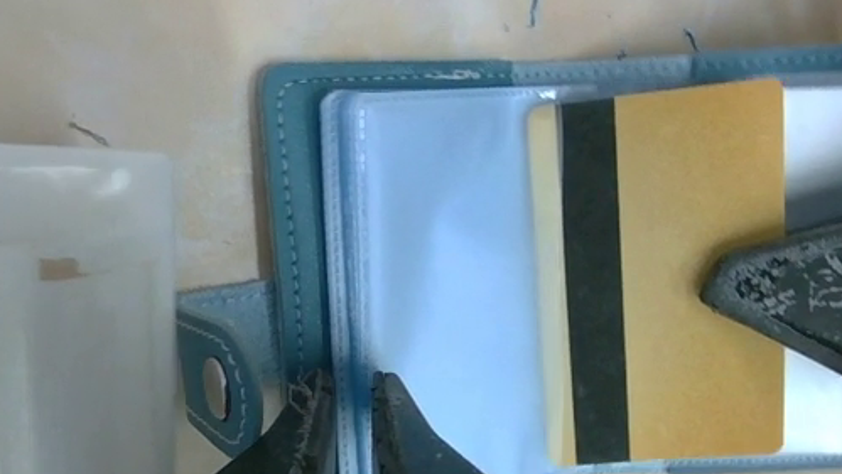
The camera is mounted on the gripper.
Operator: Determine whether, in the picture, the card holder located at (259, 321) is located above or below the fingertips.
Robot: In the picture, the card holder located at (259, 321) is above the fingertips.
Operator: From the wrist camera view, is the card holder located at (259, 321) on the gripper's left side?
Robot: Yes
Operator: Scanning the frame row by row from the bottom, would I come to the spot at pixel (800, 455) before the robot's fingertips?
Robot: Yes.
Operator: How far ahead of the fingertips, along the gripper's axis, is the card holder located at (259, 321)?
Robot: 0.4 inches ahead.
